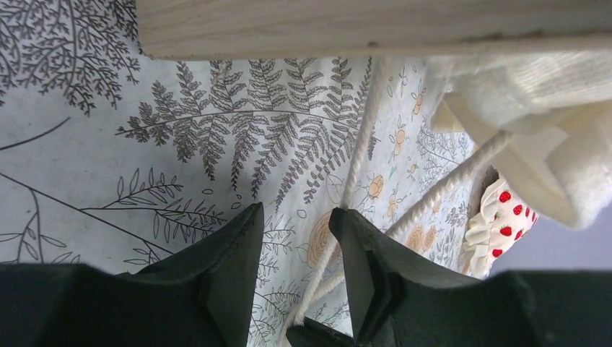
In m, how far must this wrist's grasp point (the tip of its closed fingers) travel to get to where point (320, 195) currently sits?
0.038

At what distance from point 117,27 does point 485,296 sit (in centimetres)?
11.5

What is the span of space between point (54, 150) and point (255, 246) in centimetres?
7.1

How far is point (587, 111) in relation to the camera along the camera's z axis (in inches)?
2.55

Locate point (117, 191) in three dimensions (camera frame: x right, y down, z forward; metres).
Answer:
(-0.065, 0.005, 0.105)

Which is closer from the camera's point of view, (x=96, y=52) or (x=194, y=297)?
(x=194, y=297)

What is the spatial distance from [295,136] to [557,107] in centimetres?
11.2

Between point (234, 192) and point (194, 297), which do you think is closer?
point (194, 297)

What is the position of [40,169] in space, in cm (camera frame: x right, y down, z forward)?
(-7.8, -0.2, 8.9)

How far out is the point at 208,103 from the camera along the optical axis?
121 millimetres

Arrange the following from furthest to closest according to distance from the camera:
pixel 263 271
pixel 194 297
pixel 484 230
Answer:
pixel 484 230
pixel 263 271
pixel 194 297

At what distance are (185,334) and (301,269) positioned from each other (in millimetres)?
136

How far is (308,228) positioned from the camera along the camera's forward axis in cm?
18.5

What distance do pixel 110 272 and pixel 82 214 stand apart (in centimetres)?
2.4

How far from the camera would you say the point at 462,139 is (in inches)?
13.54

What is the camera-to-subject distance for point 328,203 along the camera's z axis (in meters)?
0.194

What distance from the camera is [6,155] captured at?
0.083 meters

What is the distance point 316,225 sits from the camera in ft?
0.624

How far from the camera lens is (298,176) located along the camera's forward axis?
0.550ft

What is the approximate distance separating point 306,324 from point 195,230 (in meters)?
0.105

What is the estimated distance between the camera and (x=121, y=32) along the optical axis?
0.095 meters

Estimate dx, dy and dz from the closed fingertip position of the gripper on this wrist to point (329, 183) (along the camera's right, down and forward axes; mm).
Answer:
(16, -14, 40)

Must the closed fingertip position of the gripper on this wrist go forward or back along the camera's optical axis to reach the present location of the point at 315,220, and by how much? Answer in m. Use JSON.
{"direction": "forward", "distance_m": 0.038}

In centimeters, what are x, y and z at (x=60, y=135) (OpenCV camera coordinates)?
(-7.3, -1.2, 9.1)

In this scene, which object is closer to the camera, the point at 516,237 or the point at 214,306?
the point at 214,306

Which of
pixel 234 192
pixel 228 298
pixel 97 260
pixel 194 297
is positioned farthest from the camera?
pixel 234 192

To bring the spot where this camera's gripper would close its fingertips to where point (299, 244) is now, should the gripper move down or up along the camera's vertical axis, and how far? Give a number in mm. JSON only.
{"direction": "down", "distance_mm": 21}
